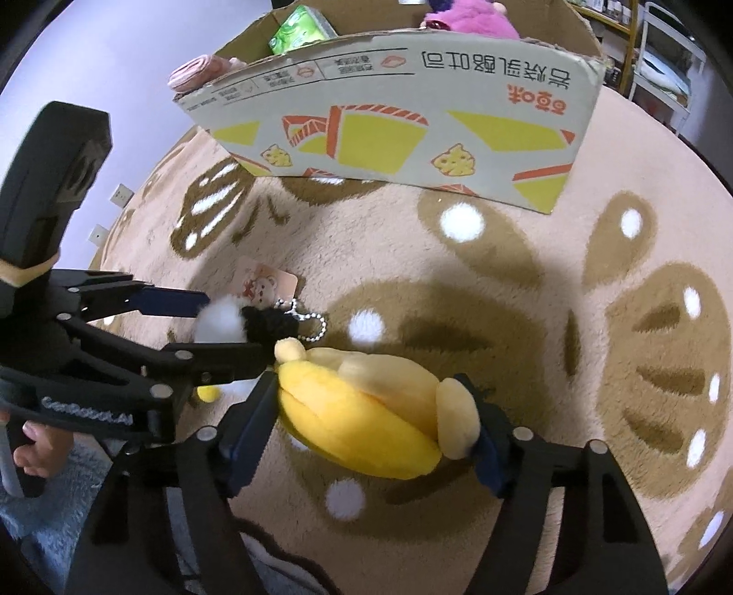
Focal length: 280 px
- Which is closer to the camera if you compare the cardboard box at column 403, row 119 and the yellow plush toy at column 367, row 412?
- The yellow plush toy.
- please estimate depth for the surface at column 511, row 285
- ~0.139 m.
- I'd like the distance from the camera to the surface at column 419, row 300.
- ~0.152 m.
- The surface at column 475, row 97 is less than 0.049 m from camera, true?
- No.
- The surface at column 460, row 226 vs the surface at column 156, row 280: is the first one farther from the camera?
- No.
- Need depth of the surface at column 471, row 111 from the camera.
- ~0.095 m.
